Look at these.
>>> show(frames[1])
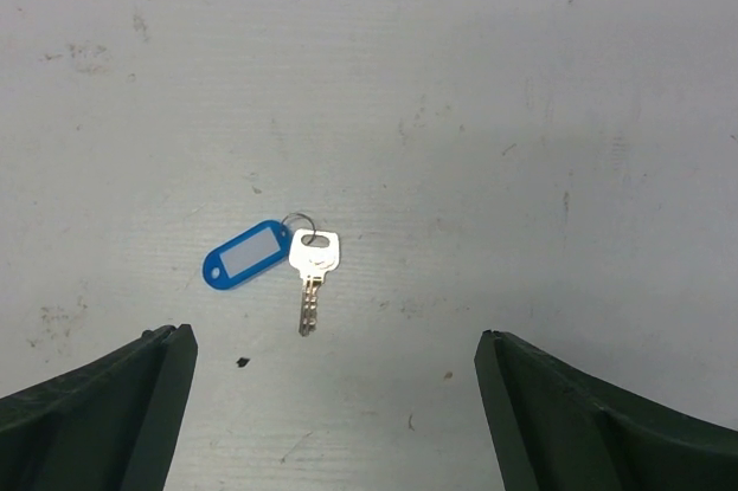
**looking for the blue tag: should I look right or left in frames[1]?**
left

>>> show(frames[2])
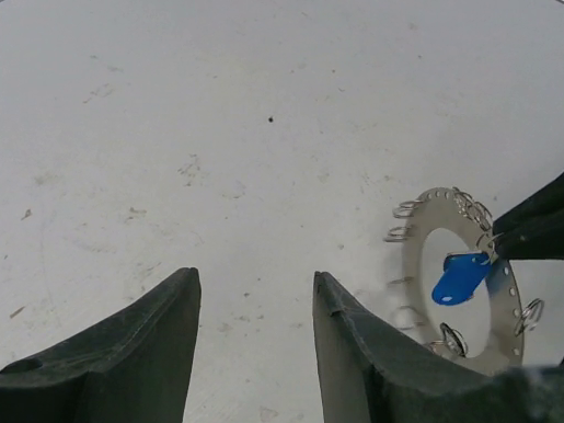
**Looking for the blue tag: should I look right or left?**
right

